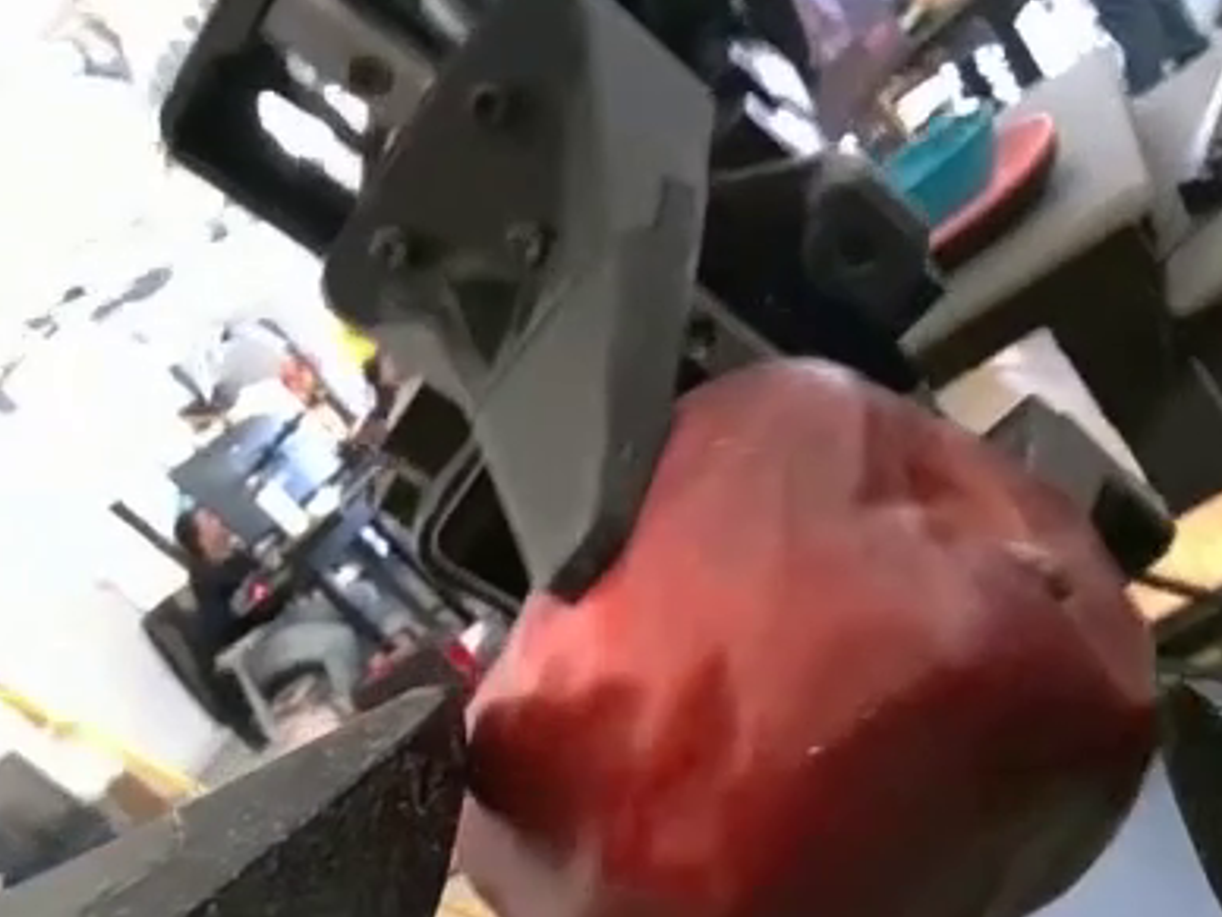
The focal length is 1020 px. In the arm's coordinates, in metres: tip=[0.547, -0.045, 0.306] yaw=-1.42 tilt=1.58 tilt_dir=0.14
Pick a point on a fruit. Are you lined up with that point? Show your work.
Fruit: at (804, 732)
Going straight down, the gripper lands at: (830, 746)
Error right in the picture ≈ 0.005 m, ignoring height (the point only appears left of the landing spot because of the viewpoint)
Error up in the picture ≈ -0.023 m
Picture right, in the arm's axes = (cos(yaw), sin(yaw)) = (cos(-1.42), sin(-1.42)) = (0.150, -0.989)
Picture up, in the arm's axes = (-sin(yaw), cos(yaw)) = (0.989, 0.150)
Move = error right × picture right + error up × picture up = 0.005 × (0.150, -0.989) + (-0.023) × (0.989, 0.150) = (-0.022, -0.008) m
New position = tip + move = (0.547, -0.045) + (-0.022, -0.008) = (0.525, -0.053) m
Length of the move = √((-0.022)² + (-0.008)²) = 0.023 m
Lined up (within 0.02 m)? 0.023 ≥ 0.02, so no
